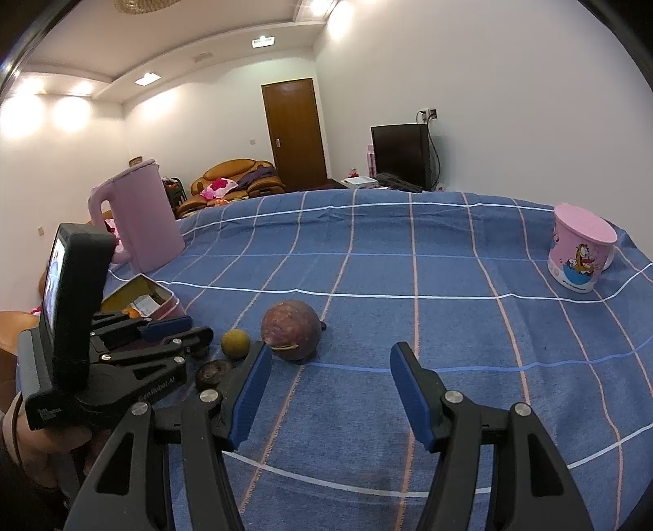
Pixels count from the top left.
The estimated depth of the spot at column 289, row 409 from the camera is 16.1 cm.
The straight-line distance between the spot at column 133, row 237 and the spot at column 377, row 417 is 50.8 cm.
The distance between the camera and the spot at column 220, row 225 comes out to 46.2 cm.
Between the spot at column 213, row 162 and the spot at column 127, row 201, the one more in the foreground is the spot at column 127, row 201.
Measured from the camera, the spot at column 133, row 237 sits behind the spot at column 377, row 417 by 23.0 cm.
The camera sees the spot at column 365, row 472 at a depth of 11.5 cm.
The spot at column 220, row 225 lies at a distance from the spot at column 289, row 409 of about 41.0 cm.
